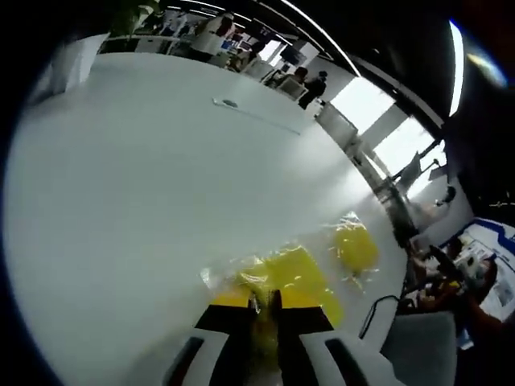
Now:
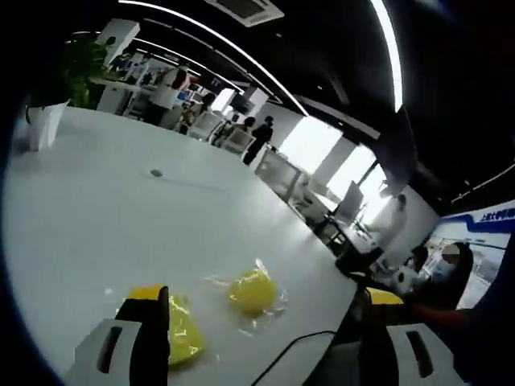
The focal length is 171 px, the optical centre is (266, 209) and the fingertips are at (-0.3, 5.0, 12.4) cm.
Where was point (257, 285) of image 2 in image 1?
[362, 238]
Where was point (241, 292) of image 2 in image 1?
[348, 245]
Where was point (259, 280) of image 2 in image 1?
[363, 233]
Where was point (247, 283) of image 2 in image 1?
[352, 236]
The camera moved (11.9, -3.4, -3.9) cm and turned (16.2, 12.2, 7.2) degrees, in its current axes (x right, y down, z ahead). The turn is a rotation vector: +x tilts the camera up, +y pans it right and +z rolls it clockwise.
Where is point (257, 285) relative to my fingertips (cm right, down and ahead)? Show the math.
Same point in image 1: (362, 238)
Lens distortion: too large to triangulate
Depth ~ 26.7 cm
Right of the camera ~ -1.5 cm
Down from the camera ~ 12.8 cm
From the fingertips = (right, down, depth) - fingertips = (-1.5, 12.8, 26.7) - (-0.3, 5.0, 12.4) = (-1.2, 7.8, 14.3) cm
Between the fingers? no
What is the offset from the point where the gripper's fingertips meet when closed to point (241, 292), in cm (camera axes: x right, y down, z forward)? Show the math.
Same point in image 1: (348, 245)
Lens distortion: too large to triangulate
Depth ~ 25.3 cm
Right of the camera ~ -4.0 cm
Down from the camera ~ 13.5 cm
From the fingertips = (right, down, depth) - fingertips = (-4.0, 13.5, 25.3) - (-0.3, 5.0, 12.4) = (-3.7, 8.5, 12.9) cm
Between the fingers? no
